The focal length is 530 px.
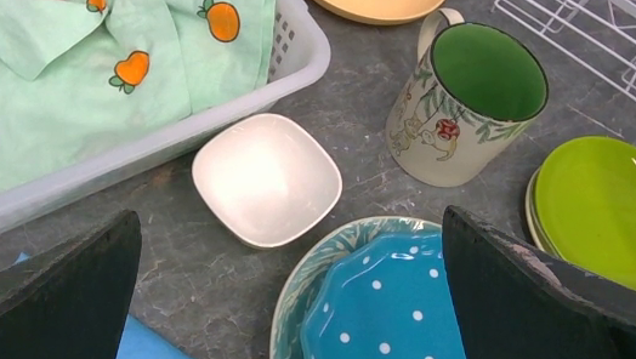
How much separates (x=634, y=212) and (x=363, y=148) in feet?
0.851

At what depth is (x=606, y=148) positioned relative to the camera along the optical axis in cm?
51.2

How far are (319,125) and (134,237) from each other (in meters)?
0.360

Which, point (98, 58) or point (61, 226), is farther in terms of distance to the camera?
point (98, 58)

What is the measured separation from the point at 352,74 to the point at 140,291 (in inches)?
11.47

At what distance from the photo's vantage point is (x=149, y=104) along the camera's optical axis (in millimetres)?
416

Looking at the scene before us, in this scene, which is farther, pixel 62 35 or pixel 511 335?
pixel 62 35

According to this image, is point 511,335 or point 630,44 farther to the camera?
point 630,44

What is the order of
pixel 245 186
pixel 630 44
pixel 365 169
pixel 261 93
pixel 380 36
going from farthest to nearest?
pixel 630 44 → pixel 380 36 → pixel 365 169 → pixel 245 186 → pixel 261 93

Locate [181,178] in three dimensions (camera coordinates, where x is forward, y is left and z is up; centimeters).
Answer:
(43.2, 11.4, 0.1)

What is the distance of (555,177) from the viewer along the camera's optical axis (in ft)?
1.622

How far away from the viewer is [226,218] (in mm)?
390

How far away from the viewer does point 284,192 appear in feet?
1.406

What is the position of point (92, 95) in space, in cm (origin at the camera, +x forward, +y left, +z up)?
(41.5, 18.3, 6.8)

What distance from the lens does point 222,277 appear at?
0.403m

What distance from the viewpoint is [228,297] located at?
0.397 metres

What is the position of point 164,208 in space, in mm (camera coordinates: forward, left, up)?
(418, 124, -23)

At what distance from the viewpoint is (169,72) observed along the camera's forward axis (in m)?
0.420

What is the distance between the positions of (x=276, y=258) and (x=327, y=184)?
0.072 metres

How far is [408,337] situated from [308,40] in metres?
0.233

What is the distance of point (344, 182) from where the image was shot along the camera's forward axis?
46.8 centimetres

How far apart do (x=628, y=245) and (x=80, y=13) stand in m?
0.515

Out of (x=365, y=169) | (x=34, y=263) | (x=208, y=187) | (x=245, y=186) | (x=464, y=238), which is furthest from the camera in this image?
(x=365, y=169)
